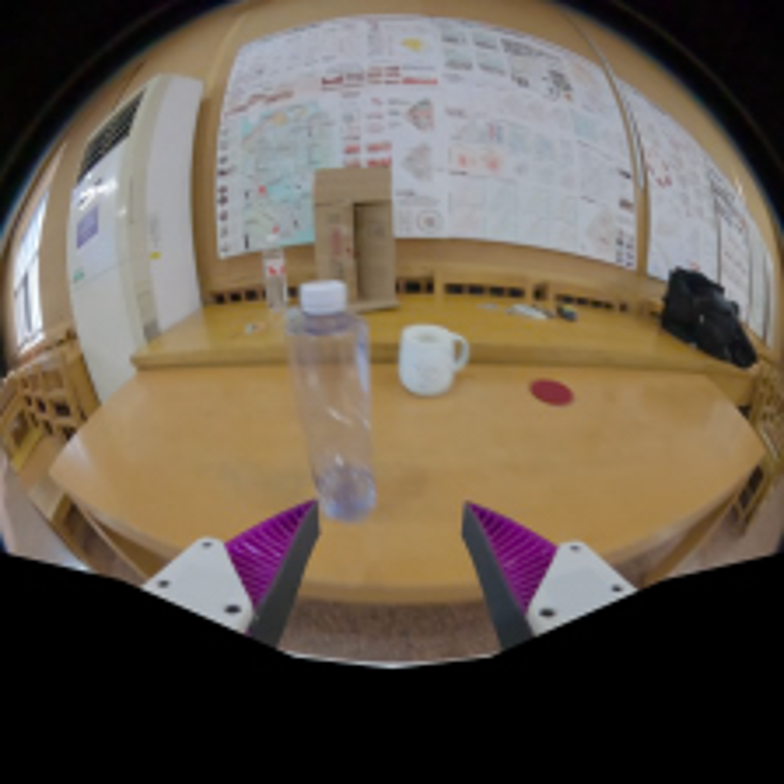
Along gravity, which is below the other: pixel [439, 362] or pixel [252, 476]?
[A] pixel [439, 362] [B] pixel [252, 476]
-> [B] pixel [252, 476]
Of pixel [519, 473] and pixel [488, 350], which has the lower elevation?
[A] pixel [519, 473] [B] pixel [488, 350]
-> [A] pixel [519, 473]
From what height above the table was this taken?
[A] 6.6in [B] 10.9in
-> [B] 10.9in
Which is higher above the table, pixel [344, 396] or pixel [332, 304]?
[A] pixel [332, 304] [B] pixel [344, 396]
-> [A] pixel [332, 304]
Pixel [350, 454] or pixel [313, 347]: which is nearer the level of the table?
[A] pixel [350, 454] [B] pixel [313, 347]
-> [A] pixel [350, 454]
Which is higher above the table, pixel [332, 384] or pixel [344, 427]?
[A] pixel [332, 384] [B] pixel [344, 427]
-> [A] pixel [332, 384]
